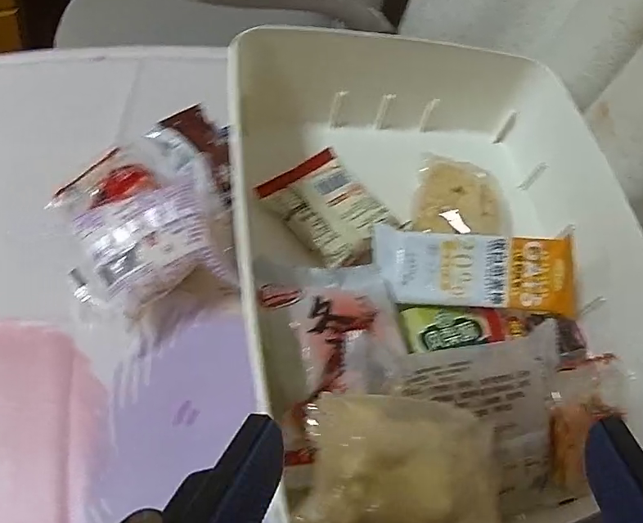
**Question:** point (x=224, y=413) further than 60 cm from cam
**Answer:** no

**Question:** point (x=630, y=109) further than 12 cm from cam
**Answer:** yes

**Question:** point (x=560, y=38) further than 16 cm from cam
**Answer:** yes

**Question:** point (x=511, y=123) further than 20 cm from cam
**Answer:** yes

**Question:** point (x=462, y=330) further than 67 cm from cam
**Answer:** no

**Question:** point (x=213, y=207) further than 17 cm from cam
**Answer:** yes

